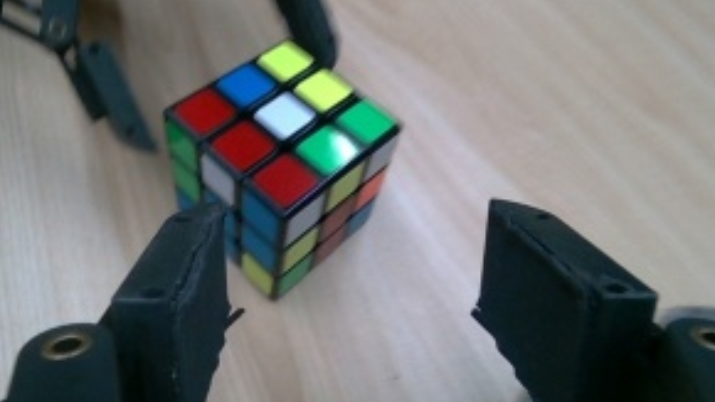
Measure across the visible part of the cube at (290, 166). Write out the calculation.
True size ≈ 7.5 cm
Edge pixels: (214, 84), (352, 232)
Size in pixels = √((352 - 214)² + (232 - 84)²) = 202 px
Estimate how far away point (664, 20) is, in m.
0.33
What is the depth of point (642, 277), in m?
0.22
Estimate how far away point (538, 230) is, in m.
0.08
